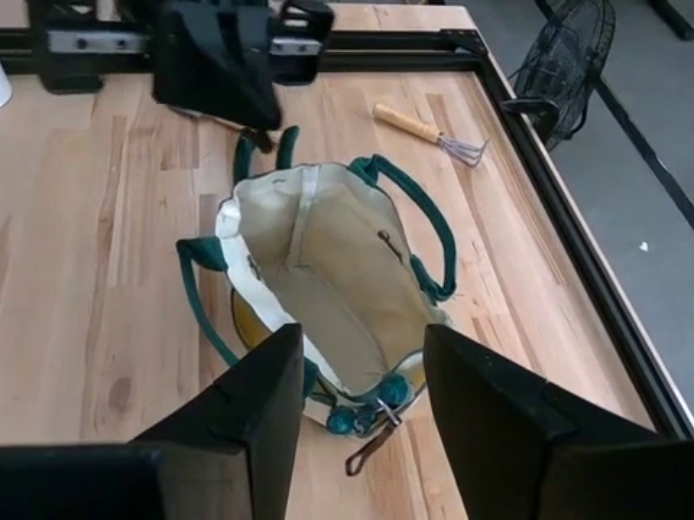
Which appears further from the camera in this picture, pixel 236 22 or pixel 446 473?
pixel 446 473

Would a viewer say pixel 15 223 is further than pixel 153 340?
Yes

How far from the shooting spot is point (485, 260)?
518 millimetres

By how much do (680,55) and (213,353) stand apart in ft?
10.025

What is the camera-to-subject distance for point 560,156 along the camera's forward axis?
6.416 feet

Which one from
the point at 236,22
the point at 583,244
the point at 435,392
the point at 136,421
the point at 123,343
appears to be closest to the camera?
the point at 435,392

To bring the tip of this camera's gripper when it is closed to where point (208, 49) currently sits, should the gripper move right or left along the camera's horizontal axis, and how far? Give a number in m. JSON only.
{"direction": "left", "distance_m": 0.080}

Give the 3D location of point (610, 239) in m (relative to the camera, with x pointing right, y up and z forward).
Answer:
(0.963, 0.077, 1.743)

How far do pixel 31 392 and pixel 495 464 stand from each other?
424 millimetres

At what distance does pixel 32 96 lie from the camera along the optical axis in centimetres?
56.3

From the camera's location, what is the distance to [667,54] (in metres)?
2.521

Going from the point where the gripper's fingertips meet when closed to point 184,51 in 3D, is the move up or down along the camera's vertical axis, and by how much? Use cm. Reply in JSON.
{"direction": "up", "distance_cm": 13.4}

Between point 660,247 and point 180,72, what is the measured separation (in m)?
1.937

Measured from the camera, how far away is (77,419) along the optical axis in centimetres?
37.0

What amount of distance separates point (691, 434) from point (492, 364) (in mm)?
454

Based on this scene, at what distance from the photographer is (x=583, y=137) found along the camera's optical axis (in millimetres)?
2047

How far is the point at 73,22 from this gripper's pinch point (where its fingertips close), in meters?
0.240

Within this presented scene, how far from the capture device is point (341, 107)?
0.628 m

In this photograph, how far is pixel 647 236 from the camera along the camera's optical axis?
177.2 centimetres

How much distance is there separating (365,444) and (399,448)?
1.16 inches

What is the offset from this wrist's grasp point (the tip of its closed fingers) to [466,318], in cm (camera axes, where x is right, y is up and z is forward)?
(11.3, -4.0, 36.5)

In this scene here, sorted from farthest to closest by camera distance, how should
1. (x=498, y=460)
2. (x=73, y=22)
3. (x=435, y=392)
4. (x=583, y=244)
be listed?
(x=583, y=244) > (x=73, y=22) > (x=435, y=392) > (x=498, y=460)

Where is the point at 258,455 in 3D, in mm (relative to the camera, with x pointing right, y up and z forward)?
(-12, -26, 61)

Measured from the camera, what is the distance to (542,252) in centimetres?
53.5

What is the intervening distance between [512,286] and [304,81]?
30.5cm

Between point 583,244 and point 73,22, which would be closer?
point 73,22

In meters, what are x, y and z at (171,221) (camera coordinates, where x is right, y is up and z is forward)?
(-0.187, 0.041, 0.489)
